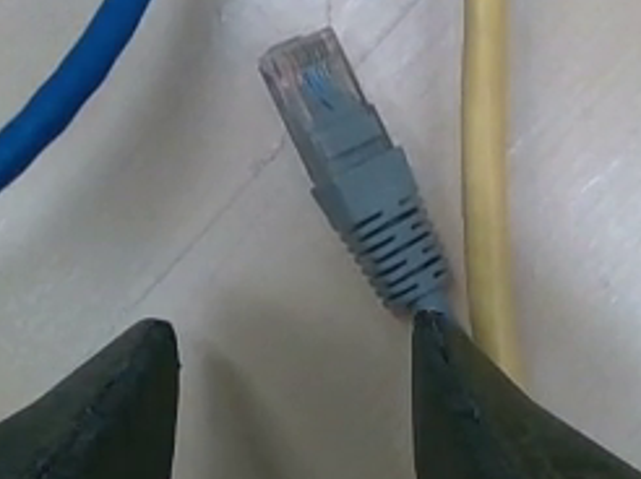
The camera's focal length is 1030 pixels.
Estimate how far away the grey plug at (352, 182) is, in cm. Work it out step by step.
Real size ≈ 1.6 cm
Endpoints: (315, 199), (408, 159)
Size in pixels = √((408 - 315)² + (199 - 159)²) = 101 px
Distance from the camera = focal length × real size / size in pixels = 1030 × 1.6 / 101 = 16.3 cm
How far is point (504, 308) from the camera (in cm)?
15.7
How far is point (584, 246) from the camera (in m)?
0.16
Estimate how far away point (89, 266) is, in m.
0.17
